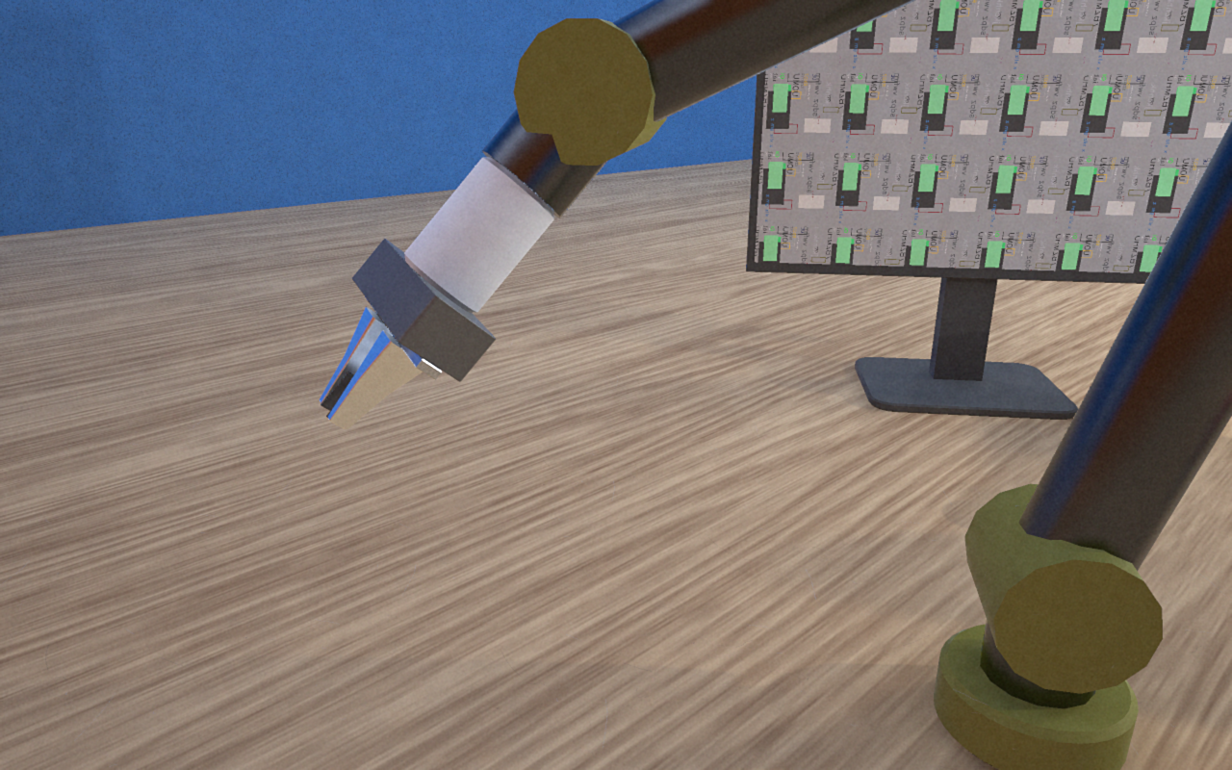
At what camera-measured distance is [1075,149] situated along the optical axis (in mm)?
914

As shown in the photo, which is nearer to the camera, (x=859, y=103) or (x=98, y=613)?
(x=98, y=613)

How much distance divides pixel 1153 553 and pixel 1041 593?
325 millimetres

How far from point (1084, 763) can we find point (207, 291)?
1.411 m

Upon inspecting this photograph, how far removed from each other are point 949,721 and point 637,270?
1.211 m

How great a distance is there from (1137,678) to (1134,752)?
0.072 metres

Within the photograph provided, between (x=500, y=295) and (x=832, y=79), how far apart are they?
2.261 feet

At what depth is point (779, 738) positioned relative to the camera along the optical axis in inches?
19.09

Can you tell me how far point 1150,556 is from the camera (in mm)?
669

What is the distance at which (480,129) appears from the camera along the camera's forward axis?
2.721 metres

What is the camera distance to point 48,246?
1.811 meters

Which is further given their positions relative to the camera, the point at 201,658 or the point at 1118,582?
the point at 201,658

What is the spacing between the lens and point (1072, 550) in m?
0.425

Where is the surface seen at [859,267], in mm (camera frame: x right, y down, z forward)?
(274, -133, 982)

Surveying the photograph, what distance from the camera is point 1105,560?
41.6 centimetres

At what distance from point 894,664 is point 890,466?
30.4 centimetres

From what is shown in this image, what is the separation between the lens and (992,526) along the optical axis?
479mm

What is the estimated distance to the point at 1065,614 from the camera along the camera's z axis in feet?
1.399

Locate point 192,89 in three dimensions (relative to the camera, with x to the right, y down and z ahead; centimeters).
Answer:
(-102.9, -71.6, 212.0)

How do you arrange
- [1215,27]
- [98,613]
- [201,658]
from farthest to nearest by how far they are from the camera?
[1215,27] > [98,613] > [201,658]

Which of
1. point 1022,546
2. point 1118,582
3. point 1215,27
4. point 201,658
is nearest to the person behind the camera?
point 1118,582

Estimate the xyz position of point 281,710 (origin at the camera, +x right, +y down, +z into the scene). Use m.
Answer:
(-0.193, 0.188, 0.504)
